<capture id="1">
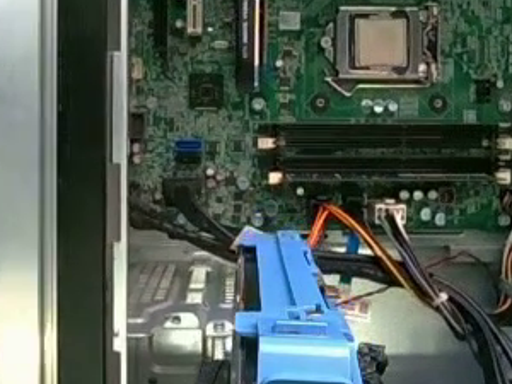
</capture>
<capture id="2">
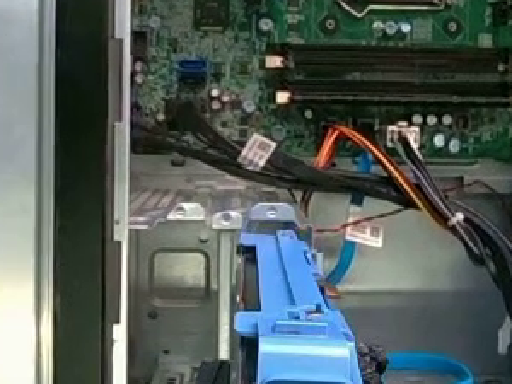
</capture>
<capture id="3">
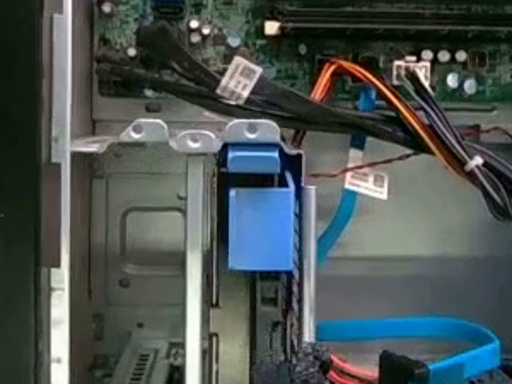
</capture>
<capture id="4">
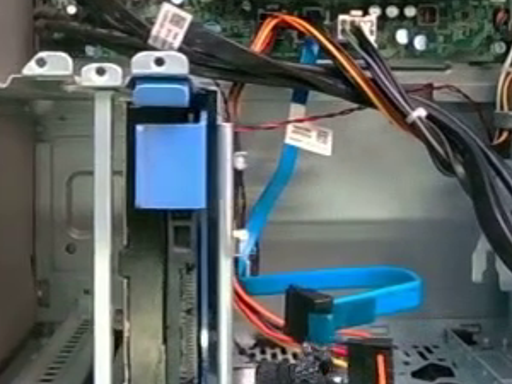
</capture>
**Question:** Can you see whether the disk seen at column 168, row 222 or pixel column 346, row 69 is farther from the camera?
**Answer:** pixel column 346, row 69

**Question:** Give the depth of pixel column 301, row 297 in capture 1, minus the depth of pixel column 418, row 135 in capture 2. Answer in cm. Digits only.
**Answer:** -20

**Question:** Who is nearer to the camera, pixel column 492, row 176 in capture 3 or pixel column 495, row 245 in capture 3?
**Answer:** pixel column 492, row 176 in capture 3

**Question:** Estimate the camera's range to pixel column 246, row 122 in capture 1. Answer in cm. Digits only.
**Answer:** 42

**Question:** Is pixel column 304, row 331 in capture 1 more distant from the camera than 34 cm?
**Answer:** No

